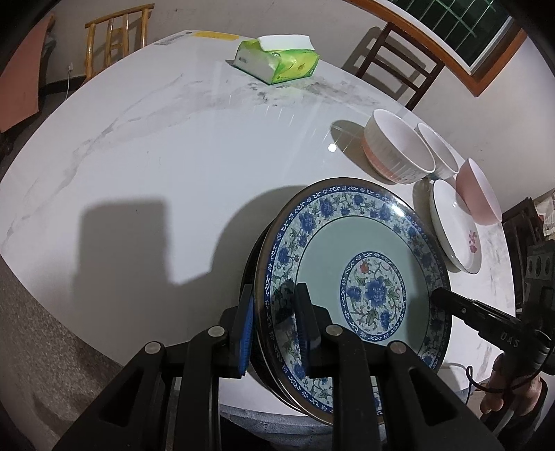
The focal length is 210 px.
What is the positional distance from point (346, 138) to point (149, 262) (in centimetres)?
29.3

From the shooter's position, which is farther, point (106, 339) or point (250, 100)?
point (250, 100)

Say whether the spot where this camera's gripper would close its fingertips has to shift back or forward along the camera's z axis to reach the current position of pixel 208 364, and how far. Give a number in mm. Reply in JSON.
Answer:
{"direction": "back", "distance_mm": 71}

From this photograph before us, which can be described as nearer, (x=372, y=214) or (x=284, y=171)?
(x=372, y=214)

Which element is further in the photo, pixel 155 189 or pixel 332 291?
pixel 155 189

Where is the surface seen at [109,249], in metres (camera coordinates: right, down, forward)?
(-0.139, 0.012, 0.138)

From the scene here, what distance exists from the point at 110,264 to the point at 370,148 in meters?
0.303

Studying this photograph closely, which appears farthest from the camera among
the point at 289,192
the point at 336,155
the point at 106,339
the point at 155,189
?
the point at 336,155

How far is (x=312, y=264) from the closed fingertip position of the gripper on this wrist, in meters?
0.032

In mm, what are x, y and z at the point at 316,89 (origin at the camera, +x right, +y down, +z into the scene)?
(75, -274, 327)

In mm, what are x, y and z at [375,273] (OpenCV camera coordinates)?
(83, 31, 162)

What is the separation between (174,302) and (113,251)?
0.228 feet

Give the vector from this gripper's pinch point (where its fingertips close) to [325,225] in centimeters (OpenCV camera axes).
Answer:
(3.7, -4.3, 2.6)

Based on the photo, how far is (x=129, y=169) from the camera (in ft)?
0.554

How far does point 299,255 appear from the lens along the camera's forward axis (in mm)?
141

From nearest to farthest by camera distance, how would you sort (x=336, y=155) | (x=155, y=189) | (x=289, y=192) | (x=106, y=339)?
1. (x=106, y=339)
2. (x=155, y=189)
3. (x=289, y=192)
4. (x=336, y=155)

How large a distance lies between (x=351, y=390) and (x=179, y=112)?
0.297 metres

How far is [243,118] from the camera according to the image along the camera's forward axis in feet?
0.776

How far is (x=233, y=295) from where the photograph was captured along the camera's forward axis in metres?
0.156

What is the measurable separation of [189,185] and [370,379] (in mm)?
192

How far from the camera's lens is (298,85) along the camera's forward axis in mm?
315

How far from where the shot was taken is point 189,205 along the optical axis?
6.82 inches

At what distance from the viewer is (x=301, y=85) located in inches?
12.55

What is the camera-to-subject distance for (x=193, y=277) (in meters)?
0.152

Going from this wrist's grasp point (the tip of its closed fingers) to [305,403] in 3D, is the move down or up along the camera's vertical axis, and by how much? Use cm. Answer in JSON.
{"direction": "down", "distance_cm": 5.9}

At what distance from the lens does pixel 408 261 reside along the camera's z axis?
6.95 inches

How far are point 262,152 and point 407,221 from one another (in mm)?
167
